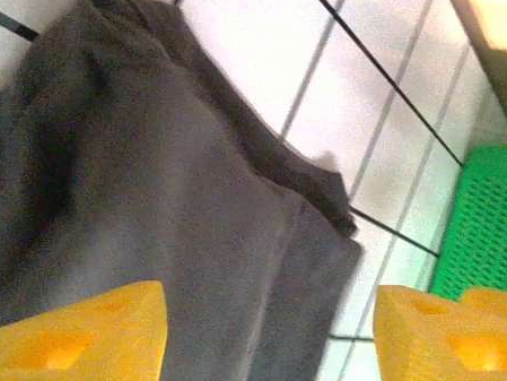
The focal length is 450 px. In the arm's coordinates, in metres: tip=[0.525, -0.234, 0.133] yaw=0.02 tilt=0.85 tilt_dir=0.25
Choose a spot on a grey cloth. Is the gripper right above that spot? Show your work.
Grey cloth: at (130, 208)
Where the gripper would land: (52, 181)
Error right in the picture ≈ 0.022 m
Error up in the picture ≈ -0.014 m
Picture right, in the arm's axes = (cos(yaw), sin(yaw)) = (cos(0.02), sin(0.02)) = (1.000, 0.020)
Picture up, in the arm's axes = (-sin(yaw), cos(yaw)) = (-0.020, 1.000)
Move = error right * picture right + error up * picture up = 0.022 * (1.000, 0.020) + (-0.014) * (-0.020, 1.000) = (0.022, -0.014) m
Target = tip + move = (0.525, -0.234) + (0.022, -0.014) = (0.547, -0.248) m
Length of the move = sqrt(0.022^2 + (-0.014)^2) = 0.026 m
Lined up (within 0.02 m)? 0.026 >= 0.02, so no
